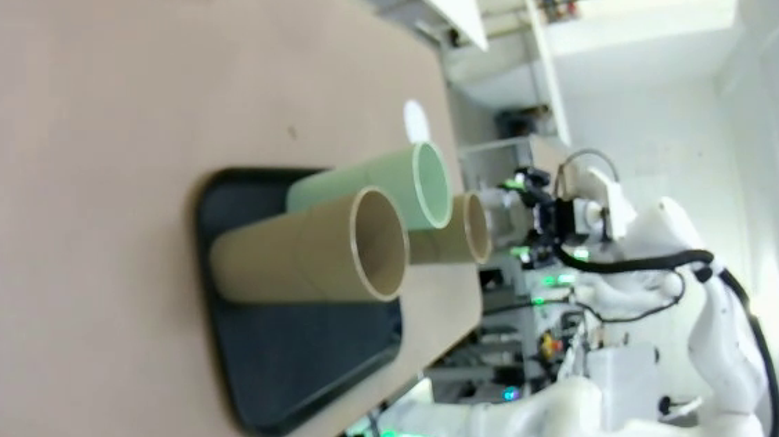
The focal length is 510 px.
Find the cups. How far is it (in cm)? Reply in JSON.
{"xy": [317, 262], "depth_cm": 36.2}
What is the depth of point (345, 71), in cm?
67.2
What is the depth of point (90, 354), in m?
0.326
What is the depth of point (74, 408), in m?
0.308
